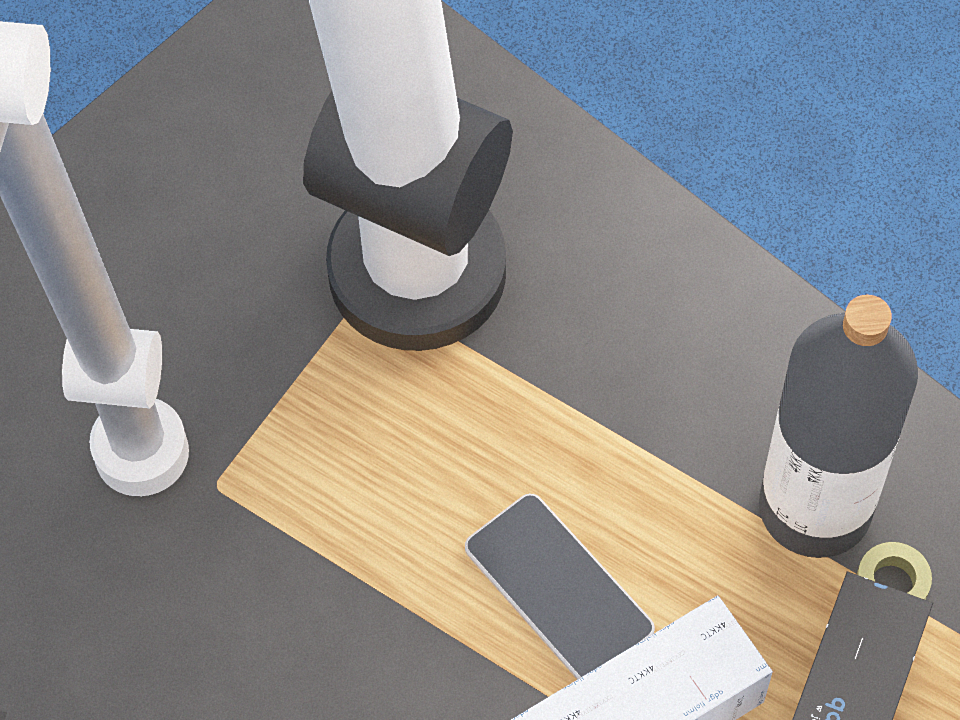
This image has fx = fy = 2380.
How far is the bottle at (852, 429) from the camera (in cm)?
165.1
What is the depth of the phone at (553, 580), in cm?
185.0
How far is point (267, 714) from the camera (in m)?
1.771
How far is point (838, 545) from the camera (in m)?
1.803
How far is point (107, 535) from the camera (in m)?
1.838
